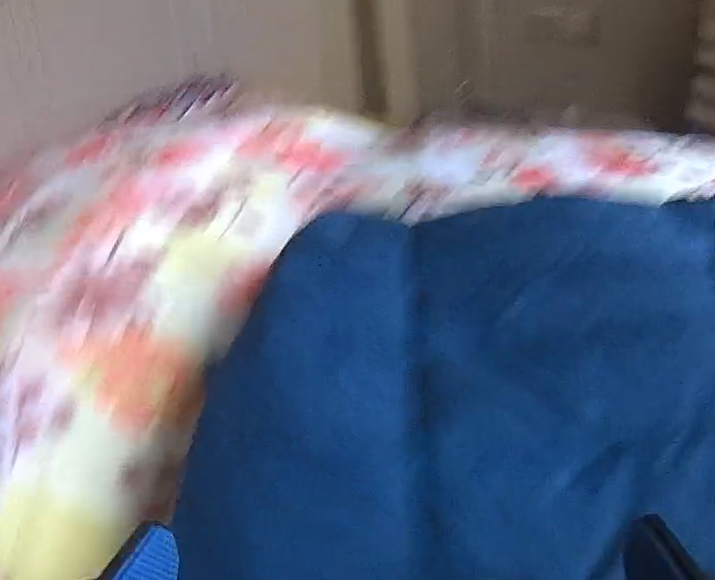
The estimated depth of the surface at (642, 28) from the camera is 110.3 cm.
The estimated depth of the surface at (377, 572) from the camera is 13.9 cm.
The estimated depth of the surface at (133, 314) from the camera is 29.7 cm.
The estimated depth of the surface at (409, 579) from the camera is 13.6 cm.
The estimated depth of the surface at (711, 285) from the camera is 22.2 cm.
